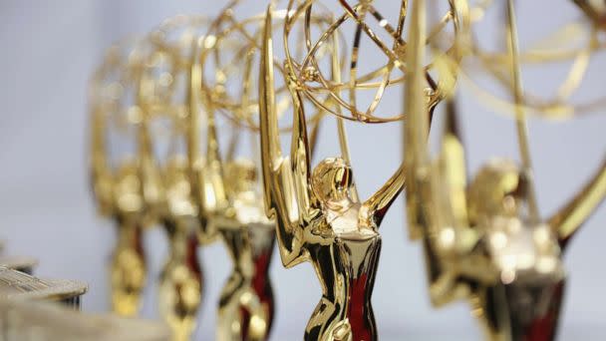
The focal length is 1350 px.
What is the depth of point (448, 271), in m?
0.498
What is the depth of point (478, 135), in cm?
146.5
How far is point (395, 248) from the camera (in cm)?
156.8
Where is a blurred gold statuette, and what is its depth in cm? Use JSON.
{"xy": [122, 172], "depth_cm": 113.2}
